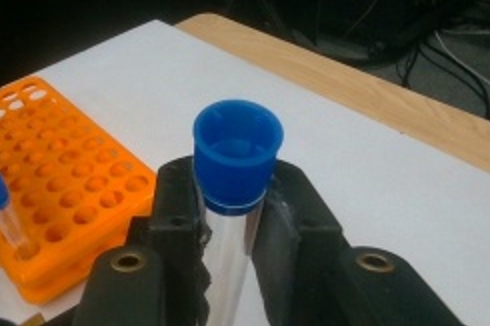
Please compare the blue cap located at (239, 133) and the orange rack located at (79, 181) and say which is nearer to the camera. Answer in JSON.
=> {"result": "blue cap"}
